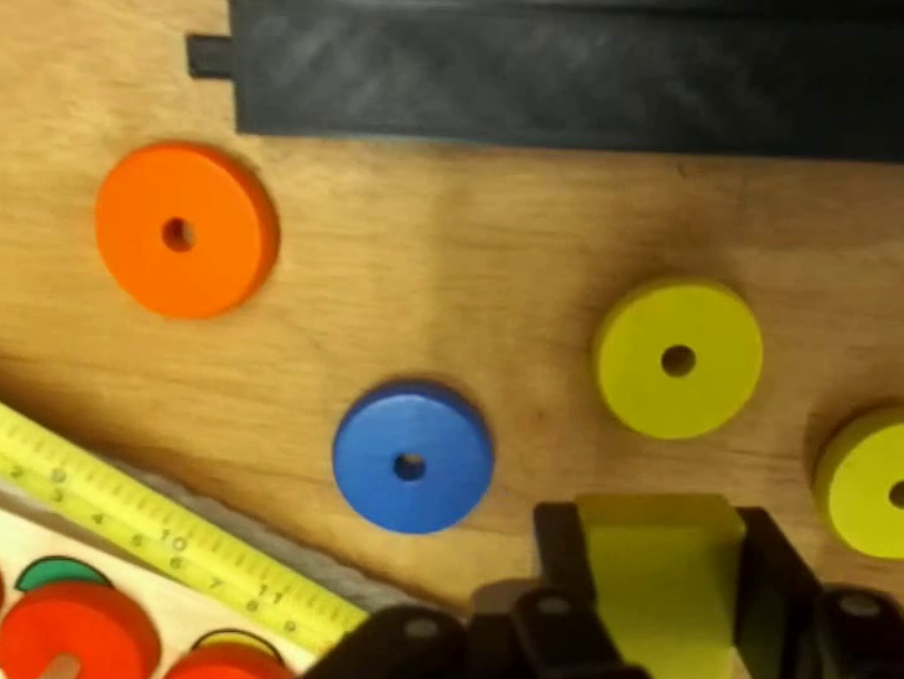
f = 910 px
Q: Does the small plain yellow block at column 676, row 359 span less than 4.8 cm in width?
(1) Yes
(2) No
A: 1
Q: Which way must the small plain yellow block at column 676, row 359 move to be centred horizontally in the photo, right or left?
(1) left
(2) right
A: 1
